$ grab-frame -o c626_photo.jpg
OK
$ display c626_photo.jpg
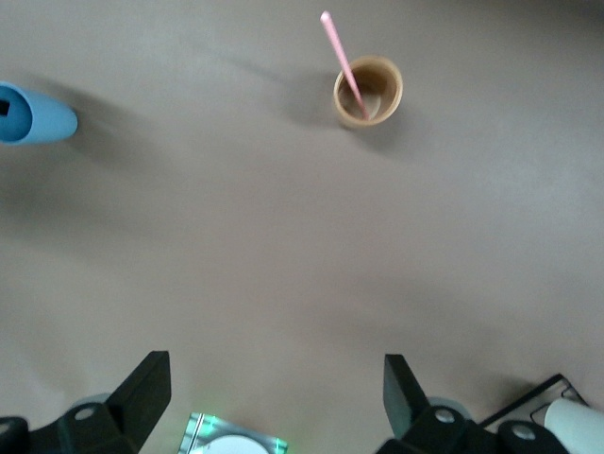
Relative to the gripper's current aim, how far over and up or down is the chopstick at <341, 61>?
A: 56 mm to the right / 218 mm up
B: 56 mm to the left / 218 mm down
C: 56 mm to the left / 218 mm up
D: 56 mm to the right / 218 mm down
A

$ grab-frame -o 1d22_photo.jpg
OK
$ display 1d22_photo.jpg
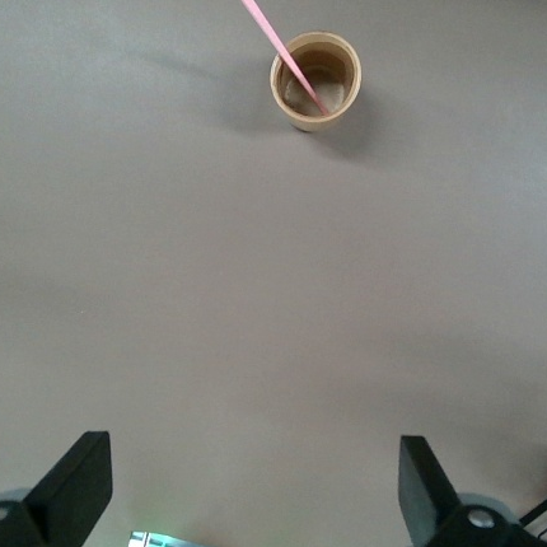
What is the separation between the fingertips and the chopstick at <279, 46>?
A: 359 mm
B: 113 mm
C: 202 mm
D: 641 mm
A

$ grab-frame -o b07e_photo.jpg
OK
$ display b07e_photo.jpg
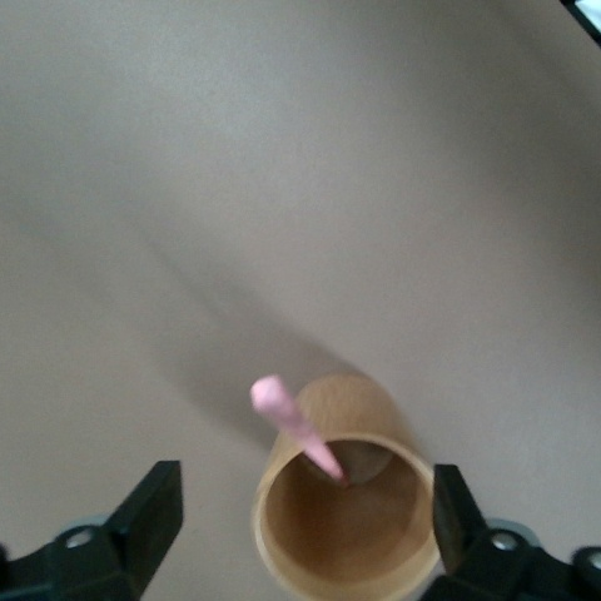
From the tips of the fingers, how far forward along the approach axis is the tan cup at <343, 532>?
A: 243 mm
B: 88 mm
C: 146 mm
B

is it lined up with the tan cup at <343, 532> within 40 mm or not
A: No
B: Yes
A

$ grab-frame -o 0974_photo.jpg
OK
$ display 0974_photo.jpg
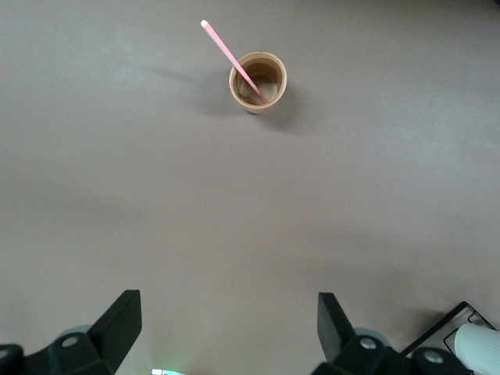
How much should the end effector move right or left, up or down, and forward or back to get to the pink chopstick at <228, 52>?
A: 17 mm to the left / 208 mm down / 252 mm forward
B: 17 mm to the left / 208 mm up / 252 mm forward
B

